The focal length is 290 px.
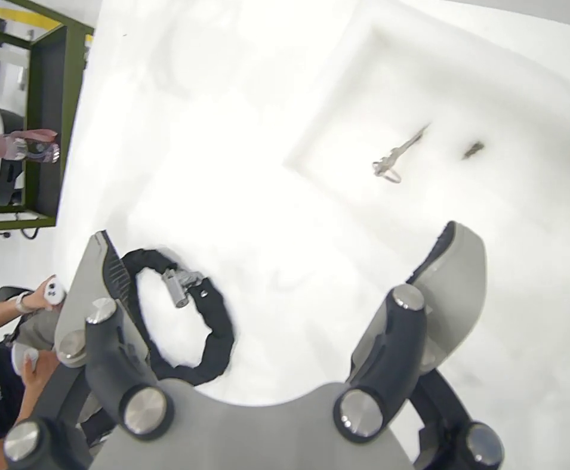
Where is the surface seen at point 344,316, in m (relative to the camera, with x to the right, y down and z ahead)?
(0.054, 0.076, 0.277)

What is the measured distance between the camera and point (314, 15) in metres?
0.251

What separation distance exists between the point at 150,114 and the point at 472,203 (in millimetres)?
403

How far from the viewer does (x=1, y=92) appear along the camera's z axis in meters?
2.063

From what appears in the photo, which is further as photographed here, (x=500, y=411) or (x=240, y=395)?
(x=240, y=395)

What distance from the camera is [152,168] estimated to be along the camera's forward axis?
392 millimetres

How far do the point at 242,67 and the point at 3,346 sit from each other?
99.7 cm

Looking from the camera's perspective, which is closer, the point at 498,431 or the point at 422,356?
the point at 422,356

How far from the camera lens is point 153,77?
37.2 centimetres

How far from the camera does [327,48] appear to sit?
250 mm

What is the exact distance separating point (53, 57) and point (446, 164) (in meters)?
1.261

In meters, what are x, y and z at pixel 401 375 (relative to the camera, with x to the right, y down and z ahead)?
(0.027, 0.034, 0.071)

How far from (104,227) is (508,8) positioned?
1.045 metres

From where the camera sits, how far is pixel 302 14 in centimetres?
25.6

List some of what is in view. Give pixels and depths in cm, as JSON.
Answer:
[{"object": "small metal key", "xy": [398, 154], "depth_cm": 22.2}]

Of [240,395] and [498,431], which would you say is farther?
[240,395]

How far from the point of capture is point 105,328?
0.077 m

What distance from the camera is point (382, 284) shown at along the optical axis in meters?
0.253
